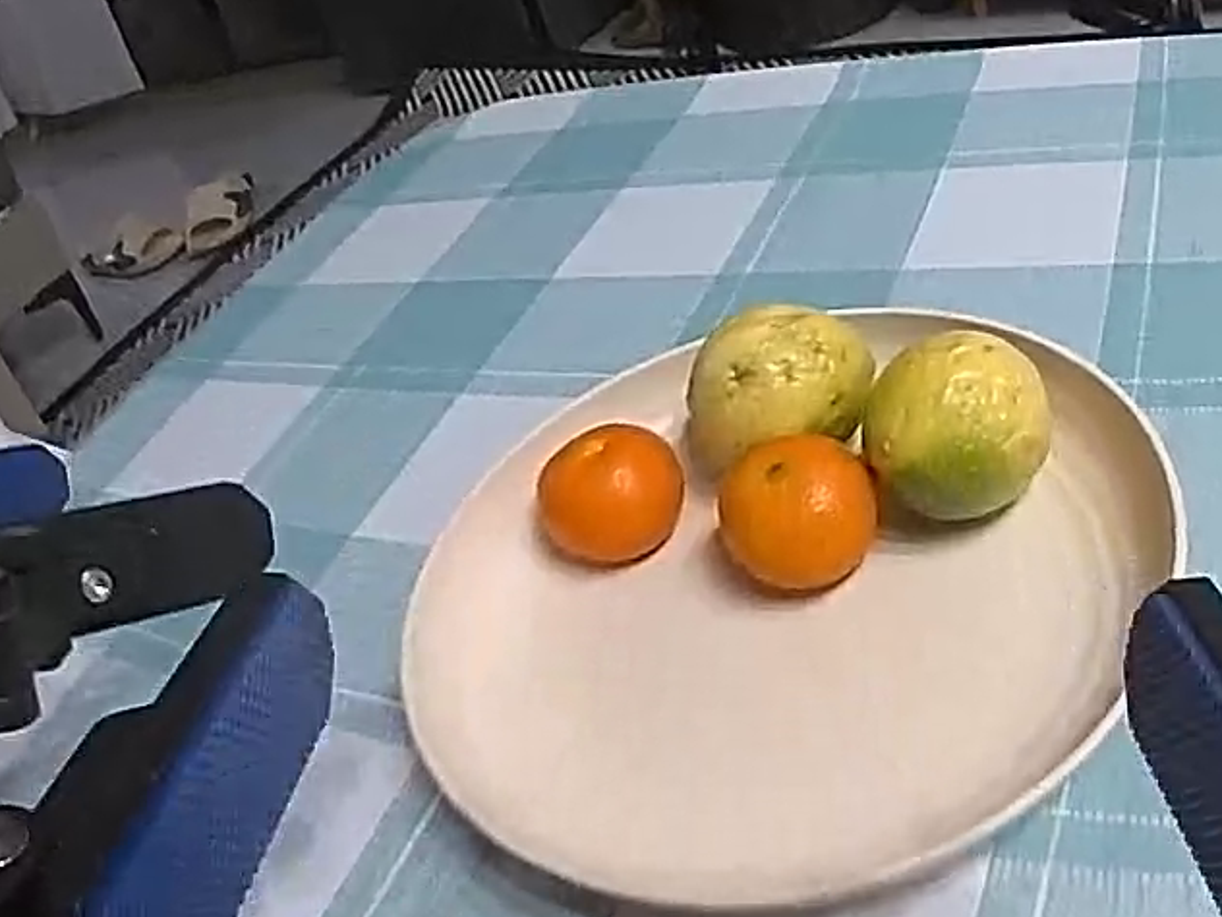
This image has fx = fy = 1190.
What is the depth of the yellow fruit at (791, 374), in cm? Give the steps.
Physical size: about 5.3 cm
Edge pixels: (687, 405), (871, 352)
Apparent size = sqrt((871 - 687)^2 + (405 - 352)^2) = 191 px
Depth = focal length * physical size / apparent size = 1190 * 5.3 / 191 = 33.0 cm
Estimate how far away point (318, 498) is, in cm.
40.4
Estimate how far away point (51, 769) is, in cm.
31.2
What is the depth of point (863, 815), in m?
0.24
